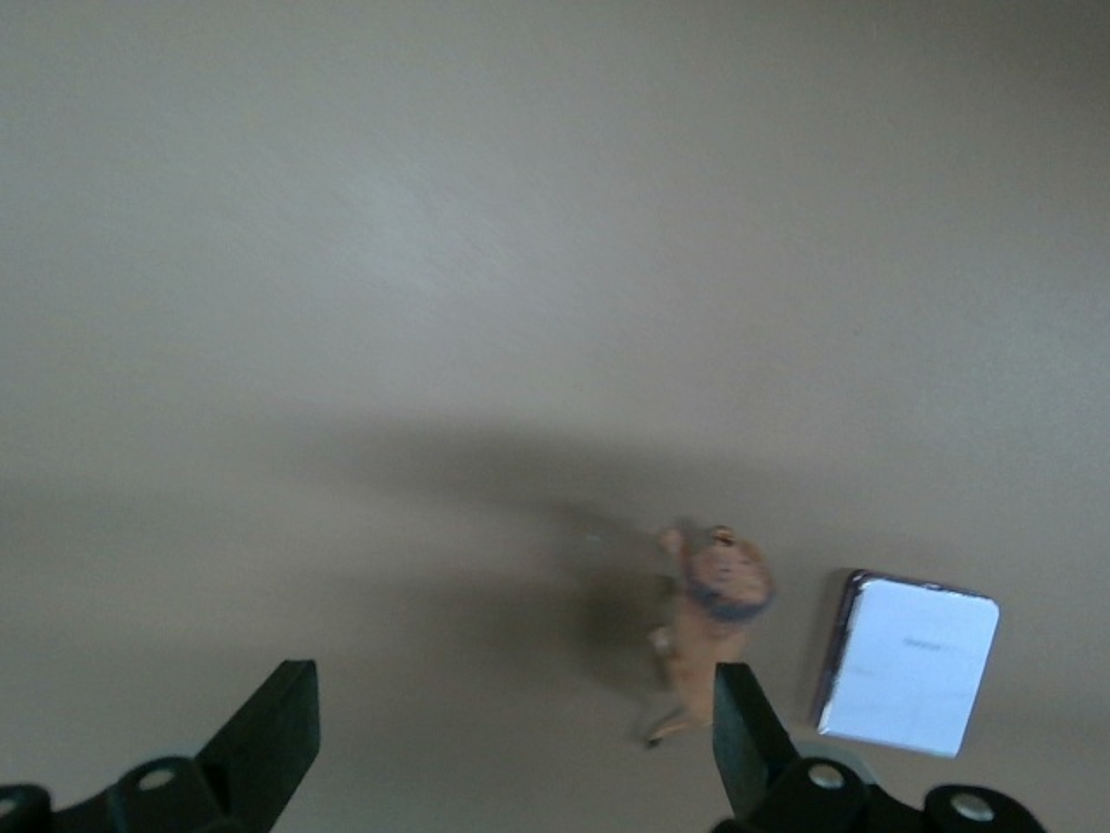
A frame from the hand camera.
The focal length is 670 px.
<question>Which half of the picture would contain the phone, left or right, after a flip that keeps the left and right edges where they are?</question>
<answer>right</answer>
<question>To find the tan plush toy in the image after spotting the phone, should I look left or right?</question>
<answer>left</answer>
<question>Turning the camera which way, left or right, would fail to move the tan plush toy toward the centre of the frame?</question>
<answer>left</answer>
